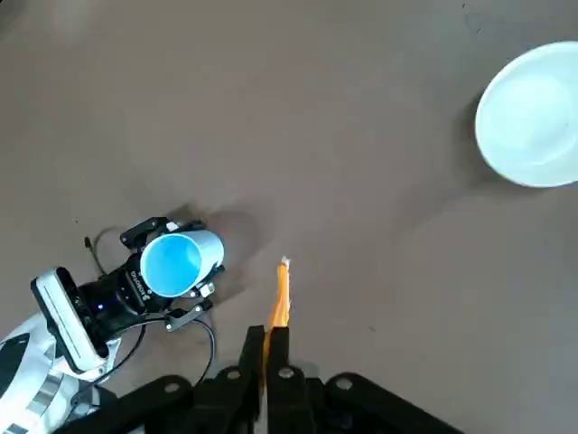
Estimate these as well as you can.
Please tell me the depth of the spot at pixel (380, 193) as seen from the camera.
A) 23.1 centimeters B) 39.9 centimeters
B
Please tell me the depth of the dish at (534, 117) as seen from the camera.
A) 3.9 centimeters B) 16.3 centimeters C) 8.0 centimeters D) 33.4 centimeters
D
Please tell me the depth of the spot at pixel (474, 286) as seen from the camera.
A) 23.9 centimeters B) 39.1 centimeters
B
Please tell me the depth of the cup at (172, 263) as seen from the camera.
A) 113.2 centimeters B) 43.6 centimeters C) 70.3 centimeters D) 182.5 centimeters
B
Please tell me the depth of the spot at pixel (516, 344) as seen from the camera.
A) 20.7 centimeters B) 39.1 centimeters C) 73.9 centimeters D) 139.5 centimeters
B
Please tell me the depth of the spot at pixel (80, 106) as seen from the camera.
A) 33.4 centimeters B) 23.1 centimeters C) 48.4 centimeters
C
